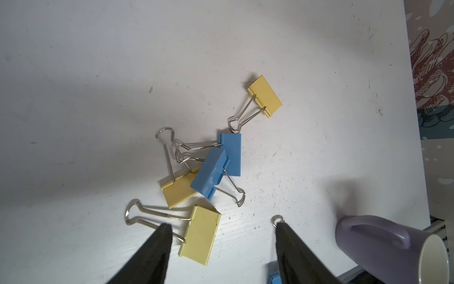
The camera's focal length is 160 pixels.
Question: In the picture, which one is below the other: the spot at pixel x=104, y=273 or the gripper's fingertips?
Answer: The spot at pixel x=104, y=273.

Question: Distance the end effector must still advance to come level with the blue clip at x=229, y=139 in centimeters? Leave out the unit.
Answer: 11.9

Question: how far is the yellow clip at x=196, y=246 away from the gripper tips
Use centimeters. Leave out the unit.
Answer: 10.2

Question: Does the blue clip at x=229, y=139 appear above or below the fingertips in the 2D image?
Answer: Above.

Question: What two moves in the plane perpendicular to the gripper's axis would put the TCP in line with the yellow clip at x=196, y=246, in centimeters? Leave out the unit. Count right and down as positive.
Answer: [-3.0, 8.8]

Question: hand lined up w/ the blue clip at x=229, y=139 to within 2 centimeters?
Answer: Yes.

